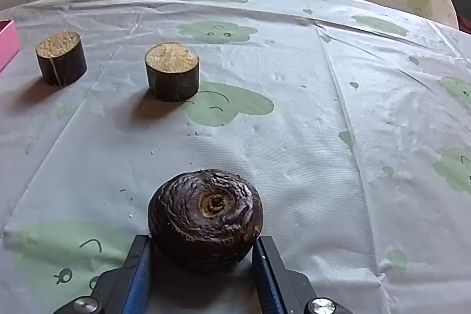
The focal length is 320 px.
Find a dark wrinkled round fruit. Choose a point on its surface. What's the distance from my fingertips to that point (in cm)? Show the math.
Where the fingertips would meet: at (204, 249), depth ≈ 12.9 cm
Dark wrinkled round fruit: at (205, 217), depth ≈ 11.4 cm
Forward = object depth - fingertip depth = 11.4 - 12.9 = -1.5 cm
Right of the fingertips ≈ 0.0 cm
Down from the fingertips ≈ -1.7 cm
Straight-line distance = sqrt(forward^2 + right^2 + down^2) = sqrt((-1.5)^2 + 0.0^2 + (-1.7)^2) = 2.3 cm
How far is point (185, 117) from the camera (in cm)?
18.5
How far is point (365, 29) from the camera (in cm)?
28.1
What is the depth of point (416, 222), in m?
0.133
